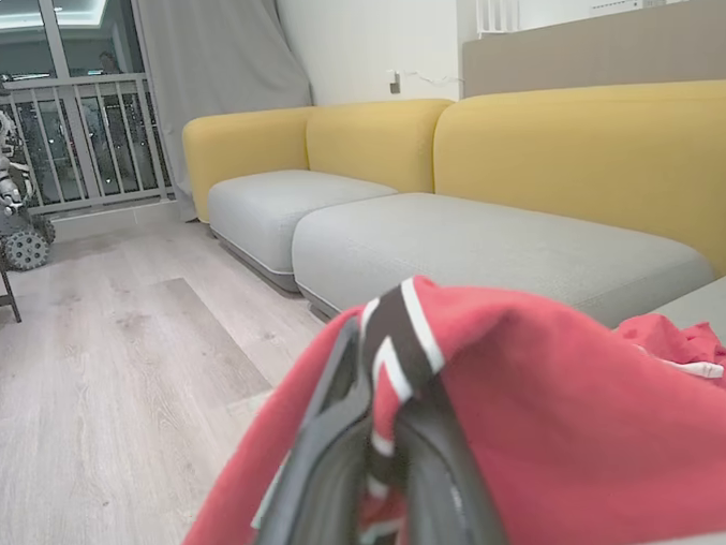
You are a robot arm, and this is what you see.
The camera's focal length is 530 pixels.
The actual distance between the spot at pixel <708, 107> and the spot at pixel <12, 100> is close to 3.77m.
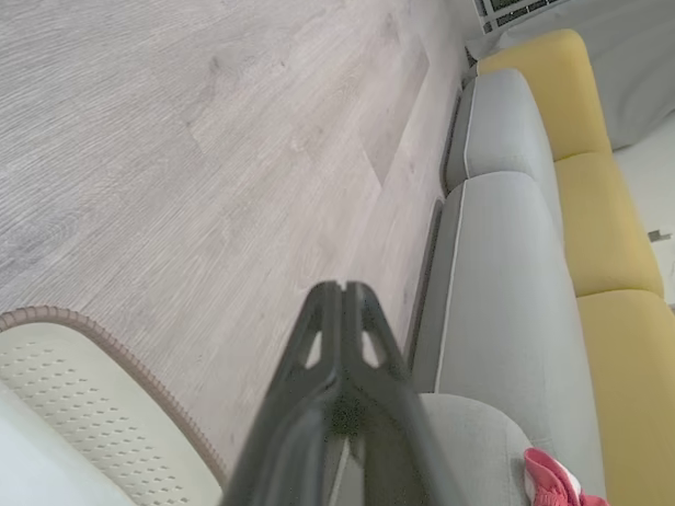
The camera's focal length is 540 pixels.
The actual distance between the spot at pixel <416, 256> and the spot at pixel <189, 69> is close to 0.92m.
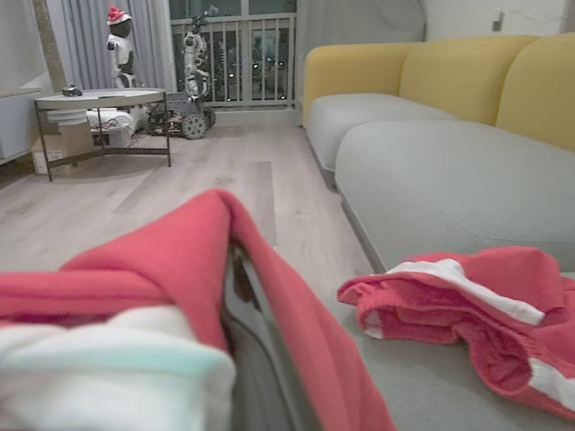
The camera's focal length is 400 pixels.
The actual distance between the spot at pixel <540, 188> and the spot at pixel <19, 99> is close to 2.35m.
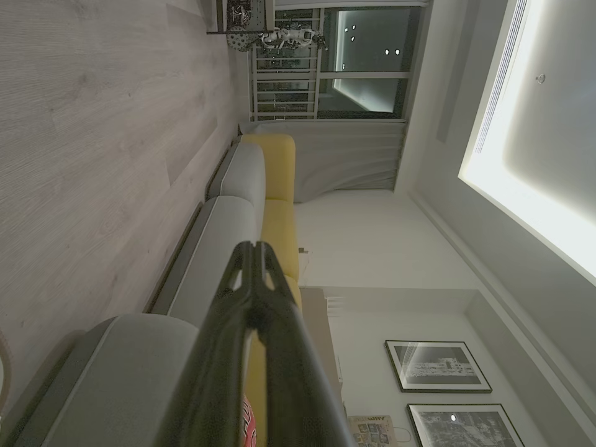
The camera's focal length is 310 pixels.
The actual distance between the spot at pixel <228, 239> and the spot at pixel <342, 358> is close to 1.49m.
